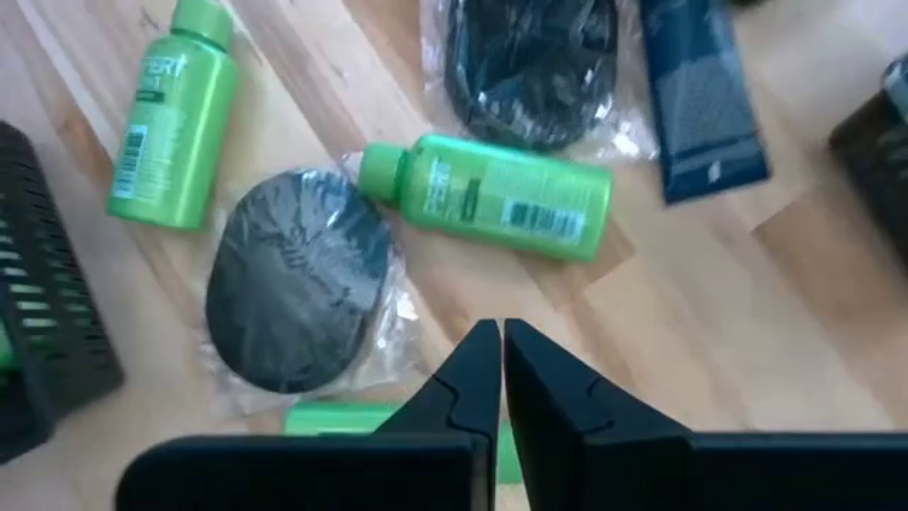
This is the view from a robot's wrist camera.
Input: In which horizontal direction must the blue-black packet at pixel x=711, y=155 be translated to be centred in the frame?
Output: Left.
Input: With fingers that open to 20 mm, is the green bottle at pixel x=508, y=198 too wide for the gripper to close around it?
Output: Yes.
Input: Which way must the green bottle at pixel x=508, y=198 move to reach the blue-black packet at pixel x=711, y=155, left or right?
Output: Right.
